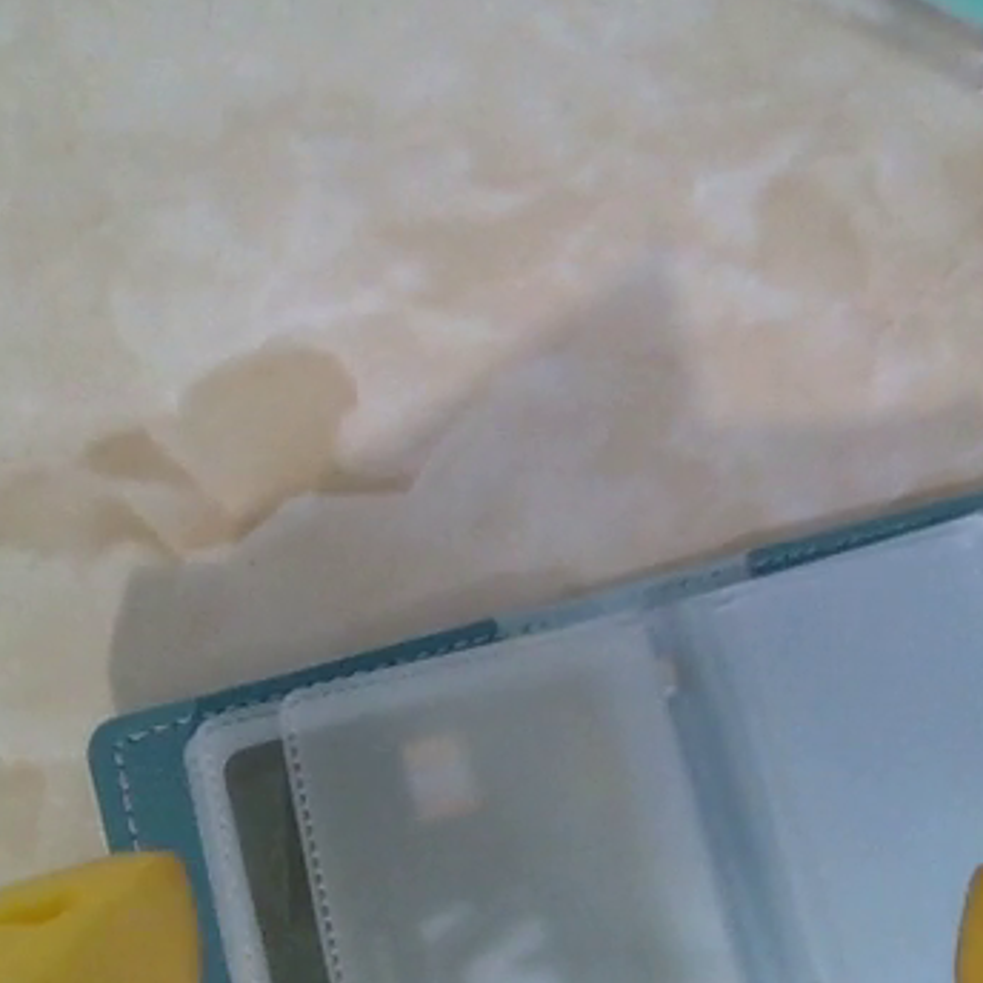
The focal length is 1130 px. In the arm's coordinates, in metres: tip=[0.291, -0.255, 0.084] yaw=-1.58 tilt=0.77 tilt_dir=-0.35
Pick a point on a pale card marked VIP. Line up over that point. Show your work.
Pale card marked VIP: pixel (487, 955)
Going straight down, the gripper lands at: (429, 875)
Error right in the picture ≈ 0.008 m
Error up in the picture ≈ -0.011 m
Picture right, in the arm's axes = (cos(yaw), sin(yaw)) = (cos(-1.58), sin(-1.58)) = (-0.009, -1.000)
Picture up, in the arm's axes = (-sin(yaw), cos(yaw)) = (1.000, -0.009)
Move = error right · picture right + error up · picture up = 0.008 · (-0.009, -1.000) + (-0.011) · (1.000, -0.009) = (-0.011, -0.008) m
New position = tip + move = (0.291, -0.255) + (-0.011, -0.008) = (0.280, -0.263) m
Distance to move = √((-0.011)² + (-0.008)²) = 0.014 m
Lined up to begin with (within 0.02 m)? 0.014 < 0.02, so yes
